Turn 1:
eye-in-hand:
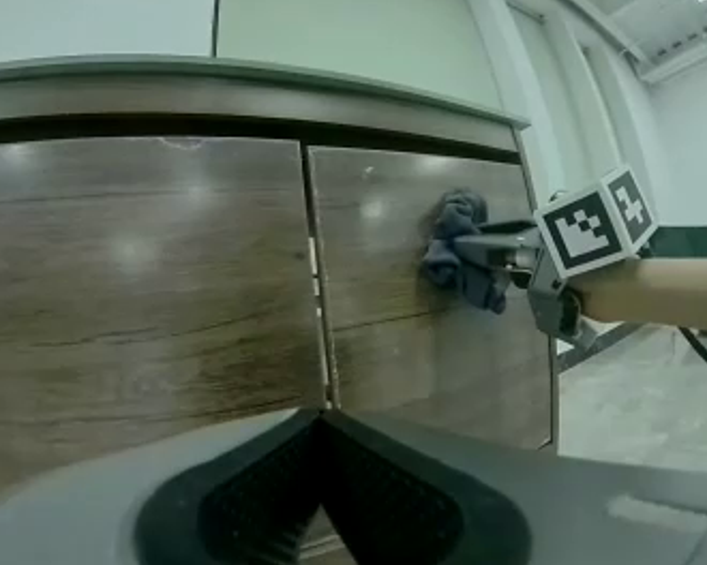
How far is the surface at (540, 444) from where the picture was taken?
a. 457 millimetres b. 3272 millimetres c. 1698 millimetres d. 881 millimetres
a
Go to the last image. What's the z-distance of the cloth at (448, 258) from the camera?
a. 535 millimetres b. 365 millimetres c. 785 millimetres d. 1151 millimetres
b
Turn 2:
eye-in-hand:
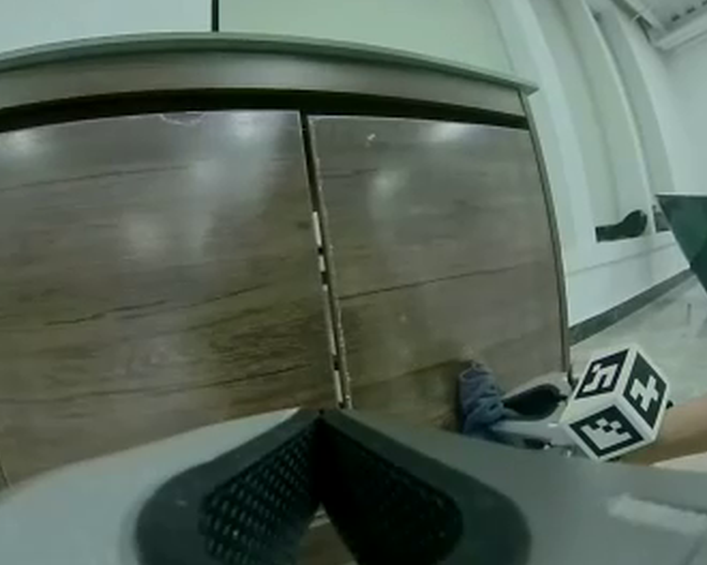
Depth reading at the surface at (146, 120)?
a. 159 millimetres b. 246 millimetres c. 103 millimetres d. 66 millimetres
b
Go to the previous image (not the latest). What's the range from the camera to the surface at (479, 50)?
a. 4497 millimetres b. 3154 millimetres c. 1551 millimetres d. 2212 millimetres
c
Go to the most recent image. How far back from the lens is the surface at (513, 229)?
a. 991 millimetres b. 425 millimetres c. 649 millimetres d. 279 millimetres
b
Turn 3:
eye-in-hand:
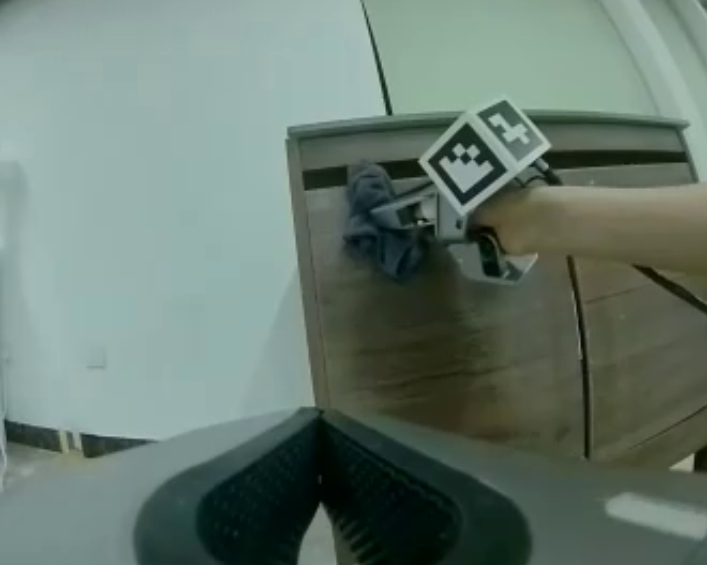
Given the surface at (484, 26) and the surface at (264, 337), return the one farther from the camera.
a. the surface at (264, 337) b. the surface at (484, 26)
b
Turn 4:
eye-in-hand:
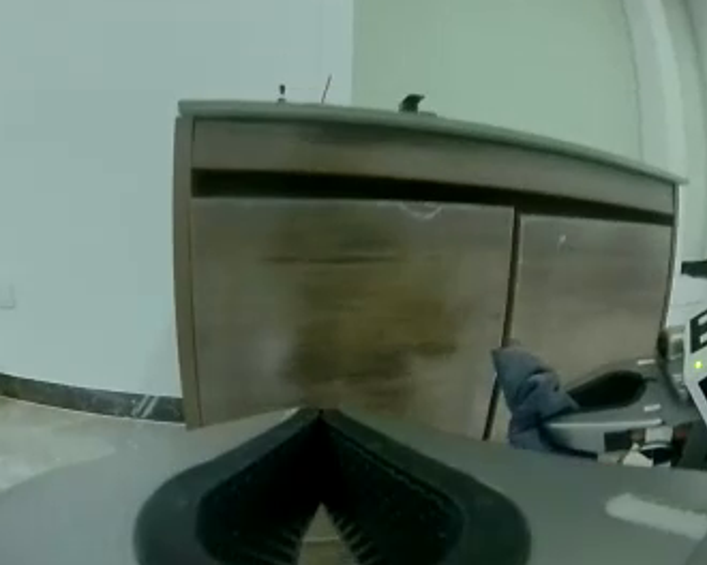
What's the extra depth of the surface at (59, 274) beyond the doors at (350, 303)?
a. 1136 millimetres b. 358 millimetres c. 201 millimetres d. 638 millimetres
b
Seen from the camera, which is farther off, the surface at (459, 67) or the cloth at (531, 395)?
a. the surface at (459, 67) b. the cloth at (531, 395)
a
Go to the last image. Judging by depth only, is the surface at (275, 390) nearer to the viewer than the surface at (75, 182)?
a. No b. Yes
b
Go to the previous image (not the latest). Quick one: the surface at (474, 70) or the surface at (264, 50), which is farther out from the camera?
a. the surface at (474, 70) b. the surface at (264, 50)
a
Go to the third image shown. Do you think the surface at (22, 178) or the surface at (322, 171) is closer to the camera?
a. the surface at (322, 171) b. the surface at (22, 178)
a
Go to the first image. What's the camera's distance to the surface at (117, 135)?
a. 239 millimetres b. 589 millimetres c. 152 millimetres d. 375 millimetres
a
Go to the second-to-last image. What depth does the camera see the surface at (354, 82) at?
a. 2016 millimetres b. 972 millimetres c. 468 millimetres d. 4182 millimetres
b
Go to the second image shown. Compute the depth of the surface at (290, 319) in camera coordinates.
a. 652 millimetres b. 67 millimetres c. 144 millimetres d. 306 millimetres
d
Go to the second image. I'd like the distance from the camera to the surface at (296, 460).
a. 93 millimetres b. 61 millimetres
a
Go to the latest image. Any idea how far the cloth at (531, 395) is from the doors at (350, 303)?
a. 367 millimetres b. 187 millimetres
b
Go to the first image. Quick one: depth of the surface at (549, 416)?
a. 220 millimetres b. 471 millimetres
b
